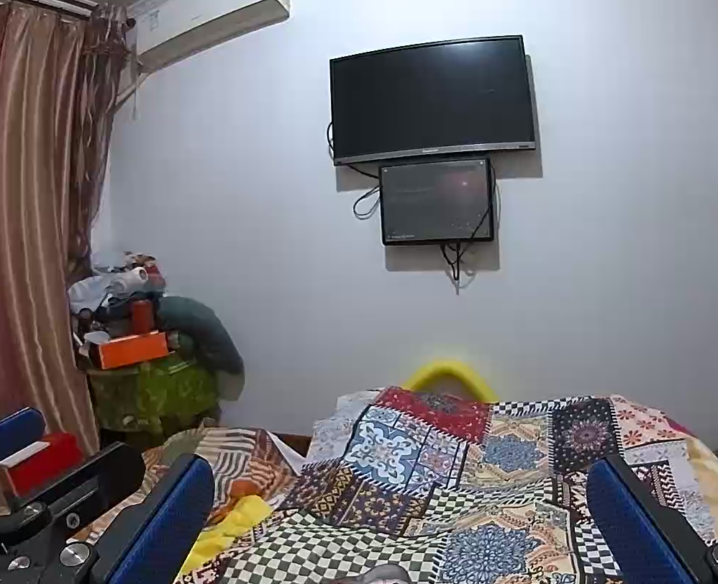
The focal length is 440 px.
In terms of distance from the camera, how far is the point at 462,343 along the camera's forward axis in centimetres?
159.3

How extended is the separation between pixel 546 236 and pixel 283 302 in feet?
3.467

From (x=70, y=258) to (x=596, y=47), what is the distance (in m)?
2.455

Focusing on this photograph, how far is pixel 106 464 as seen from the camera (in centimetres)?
12.1

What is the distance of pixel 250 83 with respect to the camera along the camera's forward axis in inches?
69.97

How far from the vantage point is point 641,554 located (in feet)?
0.213

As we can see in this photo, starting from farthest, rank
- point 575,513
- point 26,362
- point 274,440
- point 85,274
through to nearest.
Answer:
point 85,274 > point 26,362 > point 274,440 > point 575,513

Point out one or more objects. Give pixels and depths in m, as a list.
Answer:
- patchwork quilt (482, 551): 0.465 m

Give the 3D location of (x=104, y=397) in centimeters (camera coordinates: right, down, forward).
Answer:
(-109.4, 41.6, 163.7)

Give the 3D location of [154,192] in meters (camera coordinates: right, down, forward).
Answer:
(-1.014, -0.506, 2.005)

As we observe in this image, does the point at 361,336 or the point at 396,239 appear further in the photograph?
the point at 361,336

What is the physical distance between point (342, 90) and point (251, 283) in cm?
87.1

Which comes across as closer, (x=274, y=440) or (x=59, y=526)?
(x=59, y=526)

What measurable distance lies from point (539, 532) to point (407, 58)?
1542 millimetres

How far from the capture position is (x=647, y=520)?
67 millimetres

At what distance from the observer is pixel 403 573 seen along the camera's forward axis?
1.387ft

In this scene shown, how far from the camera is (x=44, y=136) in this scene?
63.45 inches

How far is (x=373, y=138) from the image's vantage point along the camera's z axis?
1.545 m
